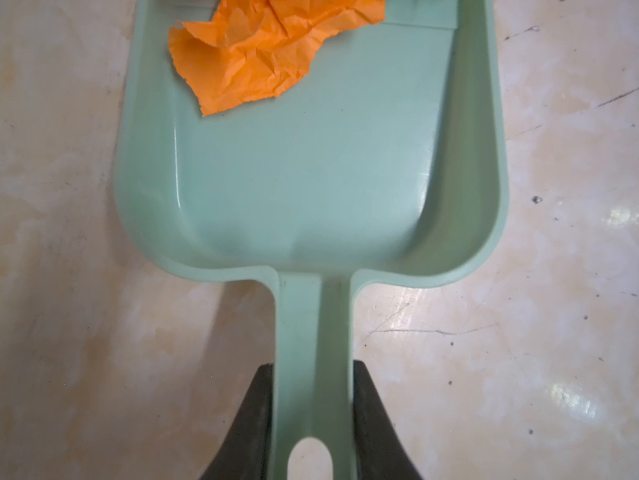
### So how far is the point at [376, 69] from the dustpan at [304, 177]?
Approx. 2.3 inches.

### Is the dustpan at [304, 177] nearer than 2 inches to the camera or not? True or false?
False.

### What is the distance between the point at [175, 434] and the point at [312, 366], measured point to point?
Approx. 3.7 inches.

### From where this photo was taken, how far away is the point at [376, 69]?
Approx. 4.8 inches.

### Compare the depth of the point at [46, 319] and the point at [312, 366]. Which is farther?
The point at [46, 319].

### Report the point-to-point distance between the point at [335, 73] and the point at [227, 81].
Approx. 1.9 inches.

### Let me know the depth of the point at [335, 73].
Approx. 4.7 inches.

